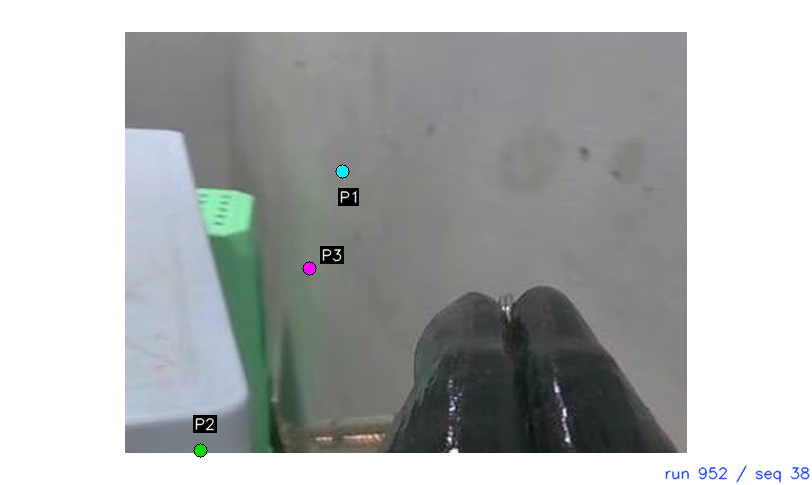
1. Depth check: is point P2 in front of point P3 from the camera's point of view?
Yes.
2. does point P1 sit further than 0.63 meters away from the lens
Yes.
